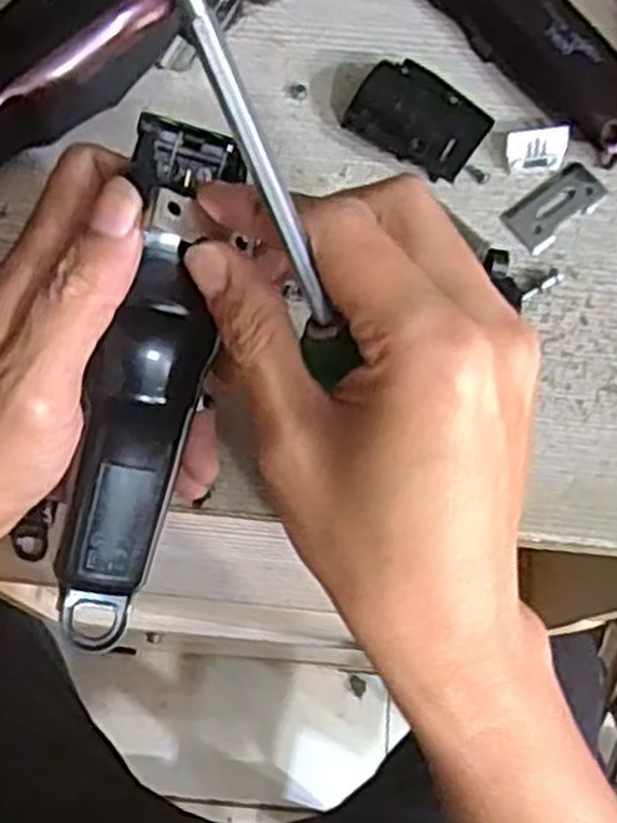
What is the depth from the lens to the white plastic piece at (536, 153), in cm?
34.7
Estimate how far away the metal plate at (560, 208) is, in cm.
34.6
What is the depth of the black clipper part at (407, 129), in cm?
34.5
